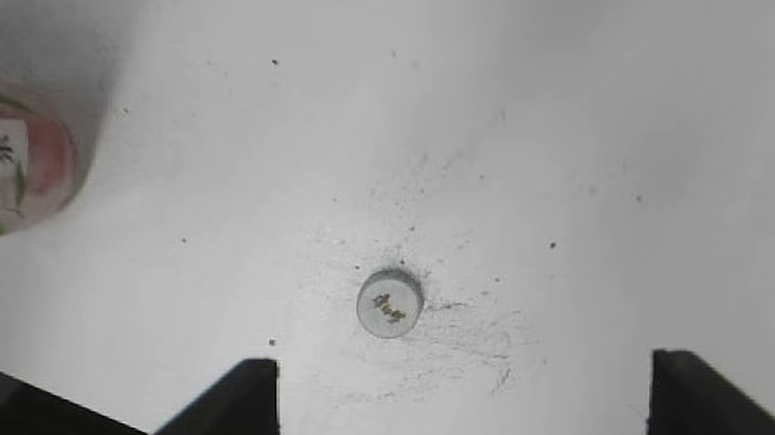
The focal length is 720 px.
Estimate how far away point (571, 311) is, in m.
0.344
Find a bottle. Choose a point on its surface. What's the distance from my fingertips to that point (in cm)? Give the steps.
Where the fingertips would meet: pixel (470, 410), depth ≈ 12.1 cm
Bottle: pixel (37, 153), depth ≈ 28.1 cm
Forward = object depth − fingertip depth = 28.1 − 12.1 = 16.0 cm
Right of the fingertips ≈ -16.8 cm
Down from the fingertips ≈ -6.6 cm
Straight-line distance = √(forward² + right² + down²) = √(16.0² + (-16.8)² + (-6.6)²) = 24.1 cm
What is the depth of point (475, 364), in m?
0.348
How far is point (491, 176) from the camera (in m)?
0.331
